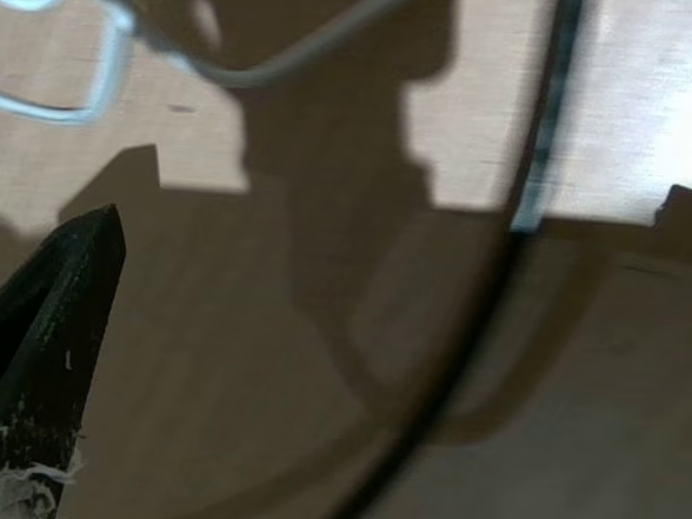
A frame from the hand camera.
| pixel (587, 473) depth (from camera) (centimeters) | 16 |
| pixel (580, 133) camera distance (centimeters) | 15 |
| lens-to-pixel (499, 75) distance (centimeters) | 15 |
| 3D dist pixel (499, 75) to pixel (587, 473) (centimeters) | 9 |
